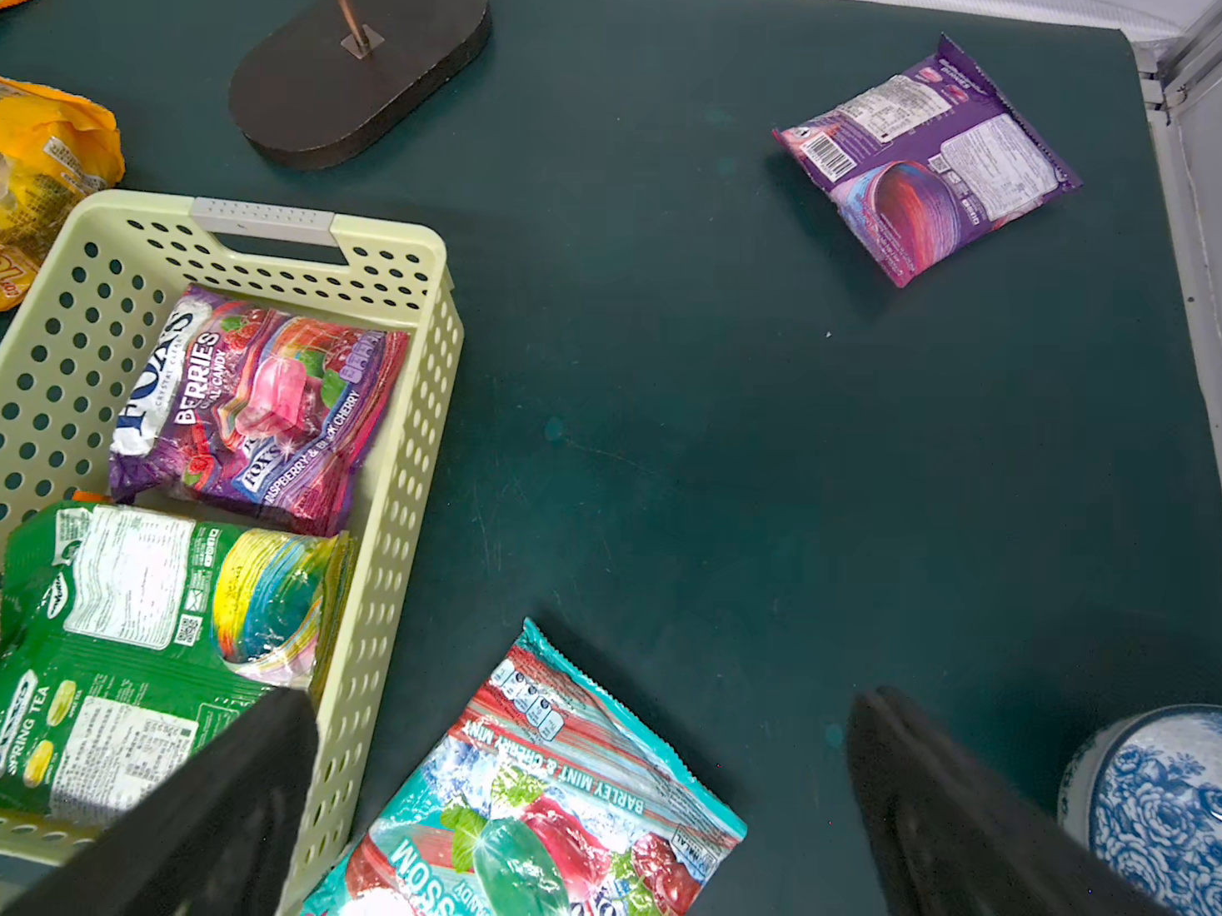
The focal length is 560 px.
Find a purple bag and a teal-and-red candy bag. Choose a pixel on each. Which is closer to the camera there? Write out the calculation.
Purple bag: at (928, 157), depth ≈ 38.3 cm
Teal-and-red candy bag: at (550, 813), depth ≈ 26.0 cm
Comparison: 26.0 < 38.3
Closer to the camera: teal-and-red candy bag
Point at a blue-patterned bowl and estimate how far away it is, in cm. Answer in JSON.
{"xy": [1199, 799], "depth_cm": 23.0}
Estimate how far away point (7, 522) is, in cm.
28.4
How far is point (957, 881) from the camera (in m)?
0.072
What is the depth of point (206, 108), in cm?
45.0
